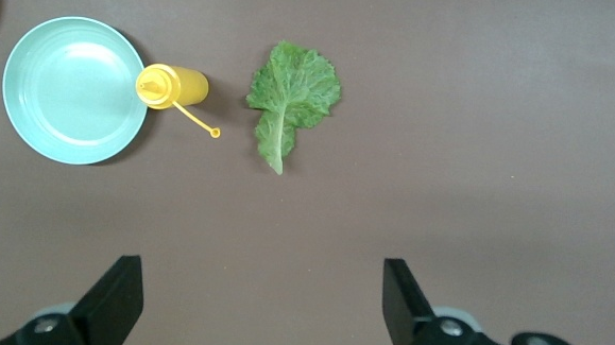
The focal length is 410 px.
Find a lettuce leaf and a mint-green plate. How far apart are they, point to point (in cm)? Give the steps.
Lettuce leaf: pixel (290, 100), depth ≈ 55.0 cm
Mint-green plate: pixel (74, 89), depth ≈ 56.8 cm
Difference across the image ≈ 30.0 cm
Depth difference = 56.8 - 55.0 = 1.8 cm
Straight-line distance = √(difference across the image² + depth difference²) = √(30.0² + 1.8²) = 30.1 cm
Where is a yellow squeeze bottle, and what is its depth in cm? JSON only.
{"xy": [171, 87], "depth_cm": 42.1}
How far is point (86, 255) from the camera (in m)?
0.594
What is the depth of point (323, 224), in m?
0.585
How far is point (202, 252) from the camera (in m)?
0.591
